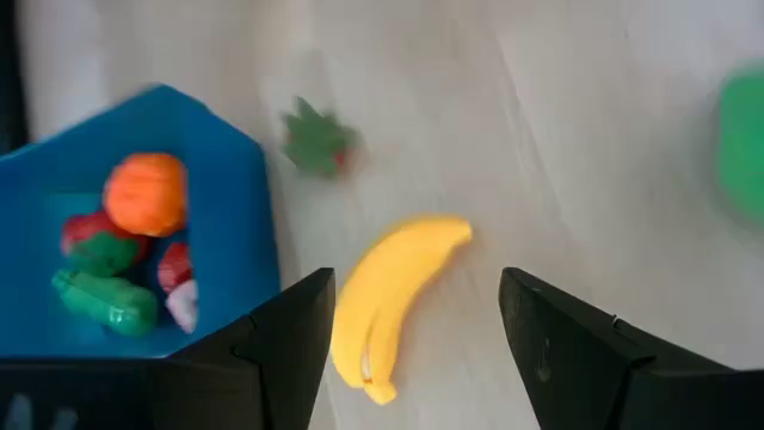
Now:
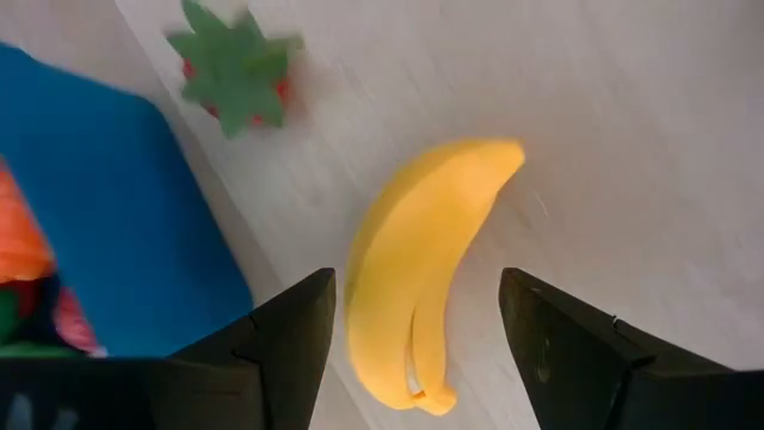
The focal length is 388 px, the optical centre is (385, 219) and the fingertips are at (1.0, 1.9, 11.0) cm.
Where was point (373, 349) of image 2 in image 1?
[343, 338]
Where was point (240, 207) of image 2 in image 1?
[292, 225]
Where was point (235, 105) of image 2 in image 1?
[308, 162]
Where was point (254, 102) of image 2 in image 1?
[320, 162]
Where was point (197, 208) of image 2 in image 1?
[265, 218]
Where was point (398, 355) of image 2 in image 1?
[358, 346]
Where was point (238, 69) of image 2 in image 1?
[316, 142]
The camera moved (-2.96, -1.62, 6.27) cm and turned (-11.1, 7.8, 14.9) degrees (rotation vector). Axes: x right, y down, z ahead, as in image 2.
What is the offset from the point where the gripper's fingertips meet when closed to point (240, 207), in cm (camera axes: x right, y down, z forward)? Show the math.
In image 1: (292, 225)
Lens distortion: small
Corrected for the turn = (292, 225) rotated by (11.1, -7.8, -14.9) degrees = (228, 181)
Shift in y = 181 - 207 = -26 px
Pixels from centre = 181 - 219 = -38 px
Depth = (focal length · move down - pixels from centre · move ahead) / shift = (388 · (-1.62) - (-38) · 6.27) / (-26) = (-628.56 - (-238.26)) / (-26) = -390.3 / (-26) = 15.0 cm
Right of the camera = (x - centre x) · depth / focal length = (240 - 385) · 15.0 / 388 = -5.6 cm
Down from the camera = (y - centre y) · depth / focal length = (207 - 219) · 15.0 / 388 = -0.5 cm
From the fingertips = (right, down, depth) - fingertips = (-5.6, -0.5, 15.0) - (1.0, 1.9, 11.0) = (-6.6, -2.4, 4.0) cm
Between the fingers? no
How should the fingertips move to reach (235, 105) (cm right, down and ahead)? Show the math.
In image 1: (308, 162)
Lens distortion: small, but the shift is too small to rely on once the turn is undone
Estimated depth ≈ 11.9 cm
Right of the camera = (x - centre x) · depth / focal length = (235 - 385) · 11.9 / 388 = -4.6 cm
Down from the camera = (y - centre y) · depth / focal length = (105 - 219) · 11.9 / 388 = -3.5 cm
From the fingertips = (right, down, depth) - fingertips = (-4.6, -3.5, 11.9) - (1.0, 1.9, 11.0) = (-5.6, -5.4, 0.9) cm
Between the fingers? no
